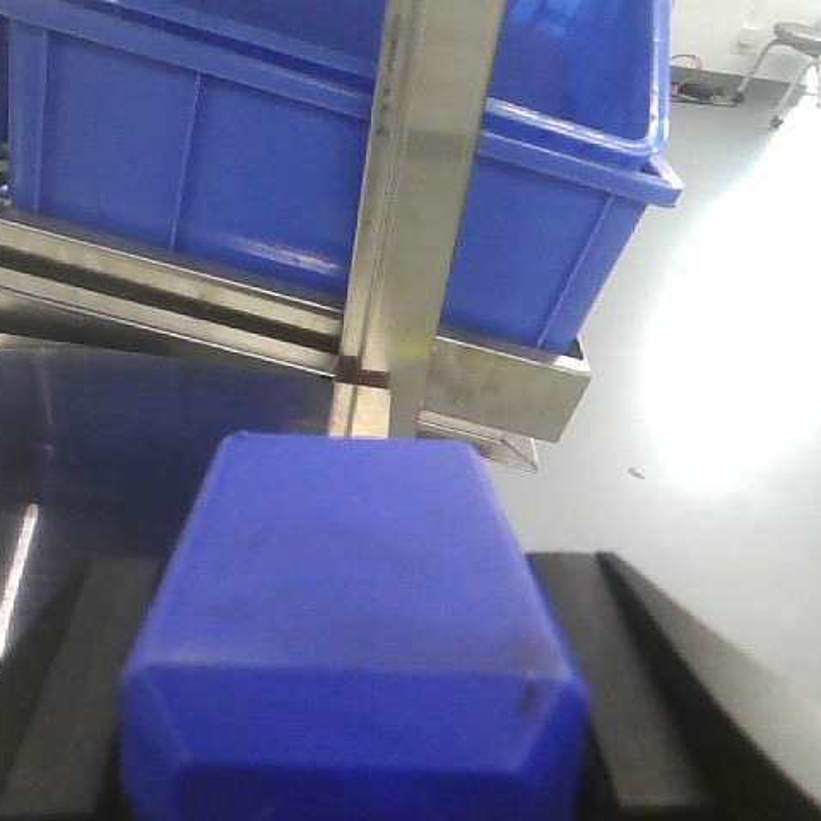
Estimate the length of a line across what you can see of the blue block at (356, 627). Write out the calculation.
Actual size ≈ 4.0 cm
Opposite edges: (144, 627), (556, 627)
Size in the image = 556 − 144 = 412 px
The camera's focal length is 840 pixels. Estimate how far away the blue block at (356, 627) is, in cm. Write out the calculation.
Depth = focal length × actual size / size in the image = 840 × 4.0 / 412 = 8.2 cm
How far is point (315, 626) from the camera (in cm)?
8.7
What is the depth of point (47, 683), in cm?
8.4
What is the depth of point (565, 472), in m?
1.72
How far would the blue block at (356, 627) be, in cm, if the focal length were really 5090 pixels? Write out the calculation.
Depth = focal length × actual size / size in the image = 5090 × 4.0 / 412 = 49.4 cm
